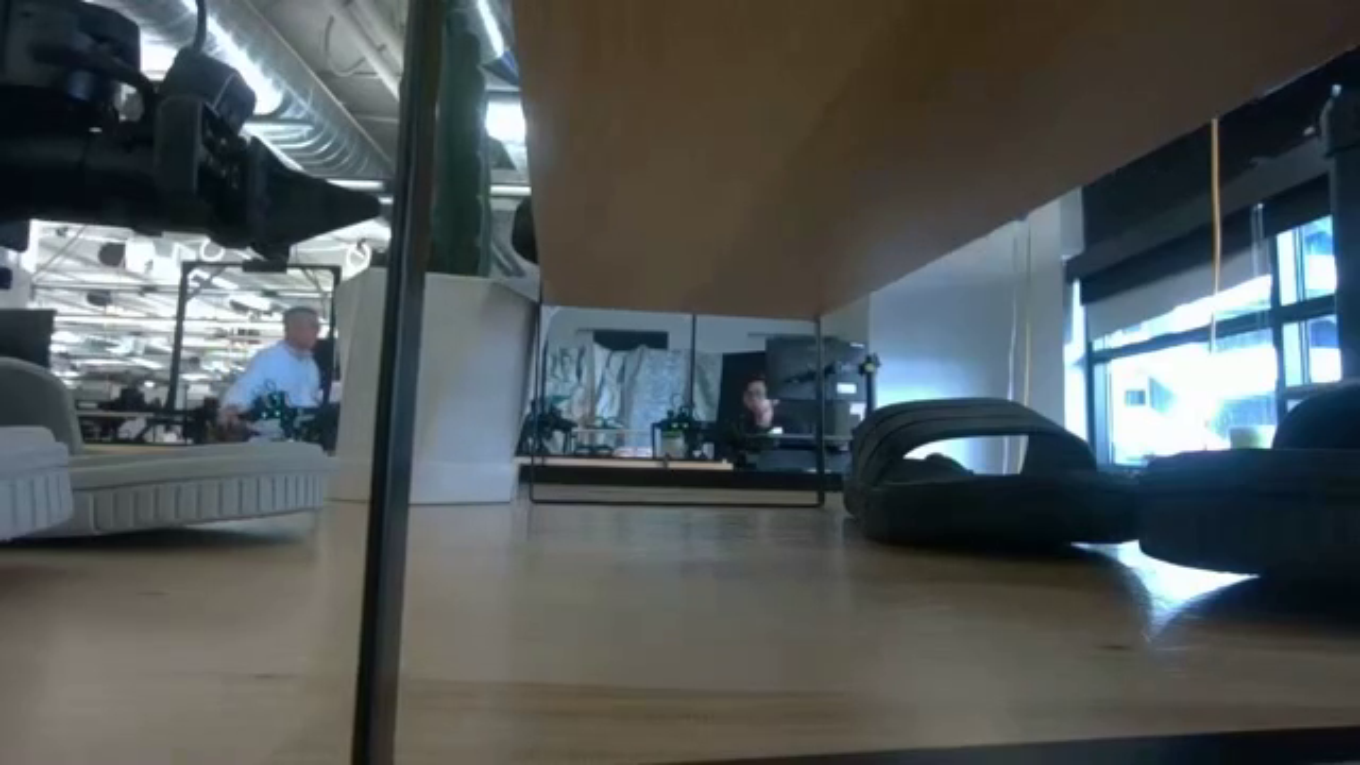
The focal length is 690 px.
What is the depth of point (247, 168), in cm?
42.1
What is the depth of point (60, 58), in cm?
40.9
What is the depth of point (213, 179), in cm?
41.2
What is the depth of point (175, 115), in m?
0.362
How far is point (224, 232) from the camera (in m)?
0.459
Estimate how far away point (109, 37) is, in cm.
42.9
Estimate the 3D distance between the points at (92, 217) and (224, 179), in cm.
9.0
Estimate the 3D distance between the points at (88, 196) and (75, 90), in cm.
6.5
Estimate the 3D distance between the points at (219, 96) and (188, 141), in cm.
9.5
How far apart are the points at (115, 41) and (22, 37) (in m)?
0.044
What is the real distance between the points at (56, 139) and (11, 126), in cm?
2.5
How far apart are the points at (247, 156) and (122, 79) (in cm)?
10.9
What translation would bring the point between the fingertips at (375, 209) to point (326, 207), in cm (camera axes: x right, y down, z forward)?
-2.4, 0.3, -1.9
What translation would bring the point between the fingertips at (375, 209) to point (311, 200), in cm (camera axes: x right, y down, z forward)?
-3.1, 0.0, -2.3
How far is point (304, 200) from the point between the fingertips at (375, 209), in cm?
4.2
